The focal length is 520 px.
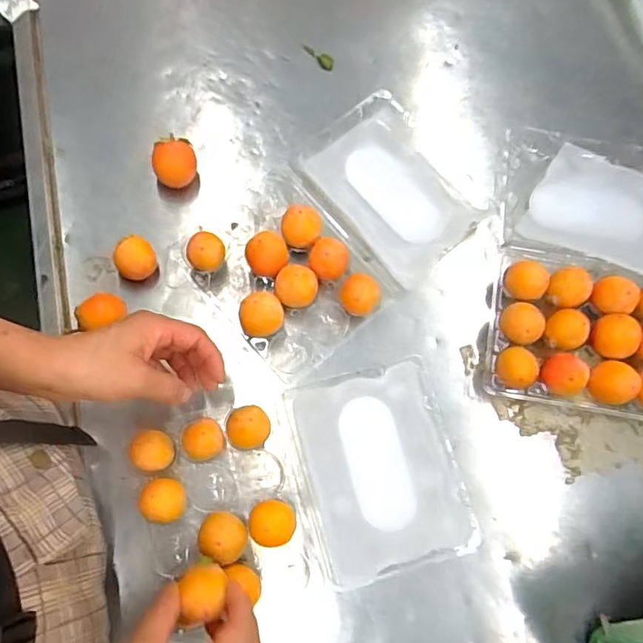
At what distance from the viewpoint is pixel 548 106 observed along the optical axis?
64.2cm

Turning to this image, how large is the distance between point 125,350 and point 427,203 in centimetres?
37.0

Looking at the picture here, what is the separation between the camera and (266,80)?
24.57 inches

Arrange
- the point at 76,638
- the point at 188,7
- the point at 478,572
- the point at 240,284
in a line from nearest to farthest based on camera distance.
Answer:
the point at 76,638, the point at 478,572, the point at 240,284, the point at 188,7

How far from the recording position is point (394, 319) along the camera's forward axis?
561 millimetres

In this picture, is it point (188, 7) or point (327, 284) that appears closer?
point (327, 284)

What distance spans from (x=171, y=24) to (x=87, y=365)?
47.2 centimetres

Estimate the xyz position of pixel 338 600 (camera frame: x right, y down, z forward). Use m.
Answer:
(0.016, 0.259, 0.461)

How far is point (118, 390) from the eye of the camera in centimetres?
37.0

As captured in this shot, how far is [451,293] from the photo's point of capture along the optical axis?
0.570m

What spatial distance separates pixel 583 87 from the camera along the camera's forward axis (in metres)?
0.659

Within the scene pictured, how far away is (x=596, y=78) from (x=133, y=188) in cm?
55.1

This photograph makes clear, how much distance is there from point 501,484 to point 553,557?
0.085 meters

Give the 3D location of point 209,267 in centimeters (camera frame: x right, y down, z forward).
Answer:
(-11.5, -5.3, 52.6)

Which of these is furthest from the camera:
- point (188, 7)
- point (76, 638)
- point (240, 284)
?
point (188, 7)

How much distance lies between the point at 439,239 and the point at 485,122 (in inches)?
6.26

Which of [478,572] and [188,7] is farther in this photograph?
[188,7]

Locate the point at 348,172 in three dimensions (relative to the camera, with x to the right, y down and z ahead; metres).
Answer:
(0.028, -0.159, 0.588)

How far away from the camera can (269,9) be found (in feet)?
2.171

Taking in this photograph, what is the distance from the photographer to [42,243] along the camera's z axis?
1.725ft

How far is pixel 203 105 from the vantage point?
0.609m

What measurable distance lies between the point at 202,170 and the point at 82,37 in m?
0.224

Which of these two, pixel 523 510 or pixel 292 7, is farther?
pixel 292 7
